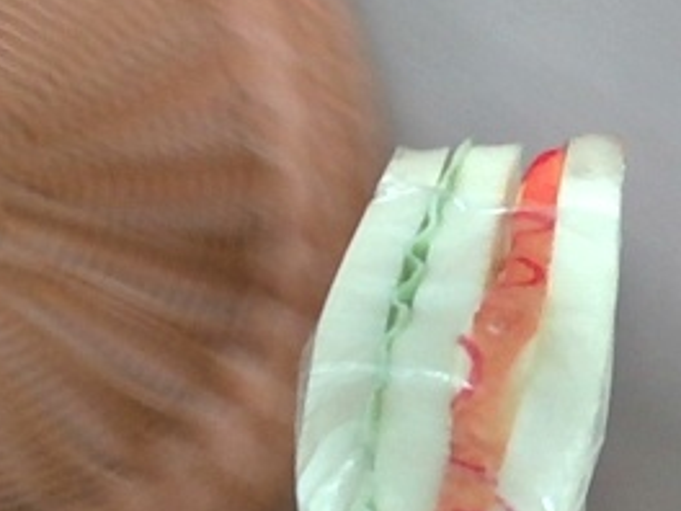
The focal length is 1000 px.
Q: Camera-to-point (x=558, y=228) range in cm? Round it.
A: 16
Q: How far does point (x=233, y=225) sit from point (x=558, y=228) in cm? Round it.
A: 16
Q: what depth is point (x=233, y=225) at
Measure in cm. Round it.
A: 31
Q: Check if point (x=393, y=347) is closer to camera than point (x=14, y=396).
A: yes
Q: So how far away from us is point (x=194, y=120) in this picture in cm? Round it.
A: 31
